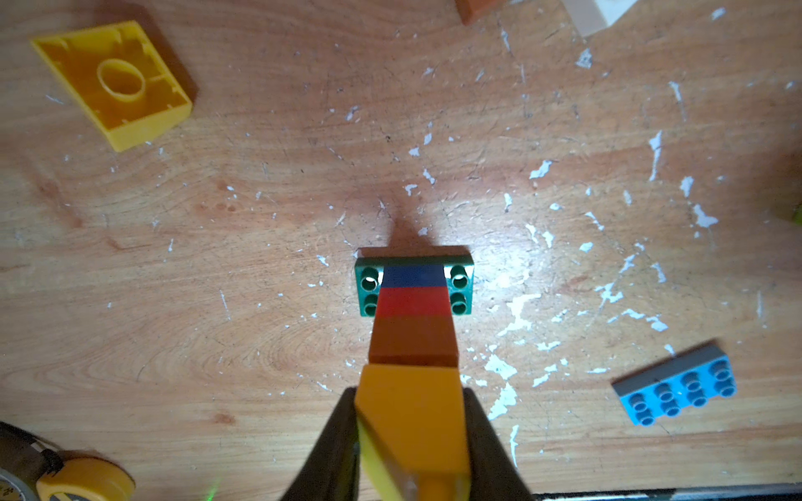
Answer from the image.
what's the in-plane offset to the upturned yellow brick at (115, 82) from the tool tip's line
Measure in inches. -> left 5 inches; up 4 inches
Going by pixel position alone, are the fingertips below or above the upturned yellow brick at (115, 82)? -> below
